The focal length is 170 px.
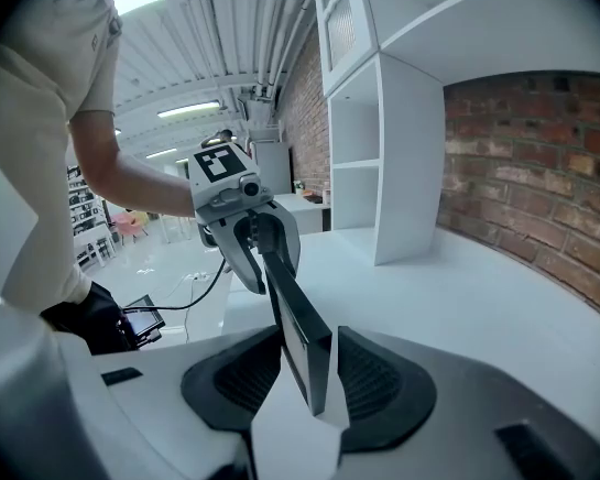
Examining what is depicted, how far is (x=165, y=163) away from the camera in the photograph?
3.735 metres

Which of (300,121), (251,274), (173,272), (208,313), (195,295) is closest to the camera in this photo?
(251,274)

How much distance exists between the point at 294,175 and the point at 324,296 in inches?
96.92

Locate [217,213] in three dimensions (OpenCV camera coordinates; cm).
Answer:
(-10.2, -3.4, 19.4)

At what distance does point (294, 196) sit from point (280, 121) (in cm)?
195.2

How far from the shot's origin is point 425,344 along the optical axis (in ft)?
0.637

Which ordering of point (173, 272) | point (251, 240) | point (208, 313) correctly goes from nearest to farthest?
1. point (251, 240)
2. point (208, 313)
3. point (173, 272)

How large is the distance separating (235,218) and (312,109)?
1.737 meters

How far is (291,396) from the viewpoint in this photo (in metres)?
0.157

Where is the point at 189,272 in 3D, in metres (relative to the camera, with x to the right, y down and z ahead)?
(-1.485, 0.424, 1.999)

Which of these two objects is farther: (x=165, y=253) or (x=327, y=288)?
(x=165, y=253)

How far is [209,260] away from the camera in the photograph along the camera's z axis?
7.434 ft

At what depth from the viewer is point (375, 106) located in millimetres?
488

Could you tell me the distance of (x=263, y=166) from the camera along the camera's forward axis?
7.745 ft

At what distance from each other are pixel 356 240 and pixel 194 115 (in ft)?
17.151

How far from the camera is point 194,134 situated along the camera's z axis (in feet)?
12.148

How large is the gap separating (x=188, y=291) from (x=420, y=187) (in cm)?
213.0

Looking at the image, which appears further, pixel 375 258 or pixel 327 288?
pixel 375 258

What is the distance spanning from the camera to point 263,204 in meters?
0.223

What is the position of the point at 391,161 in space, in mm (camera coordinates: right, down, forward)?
(200, -176, 321)

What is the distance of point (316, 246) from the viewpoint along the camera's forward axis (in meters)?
0.558

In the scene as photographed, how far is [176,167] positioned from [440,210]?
216.39 inches
